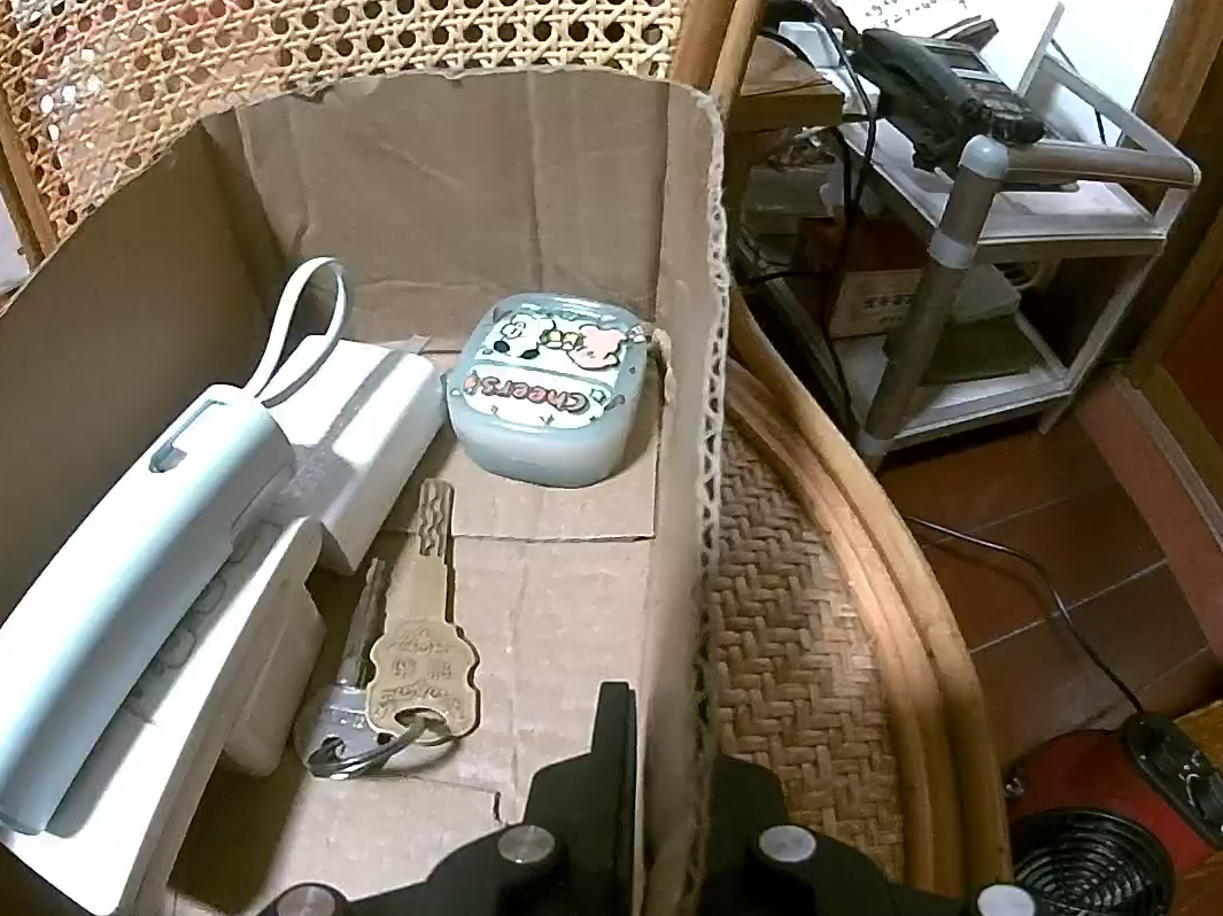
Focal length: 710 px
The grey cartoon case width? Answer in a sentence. I'd put it at 6.0 cm.
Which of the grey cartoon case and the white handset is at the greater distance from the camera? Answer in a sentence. That's the grey cartoon case.
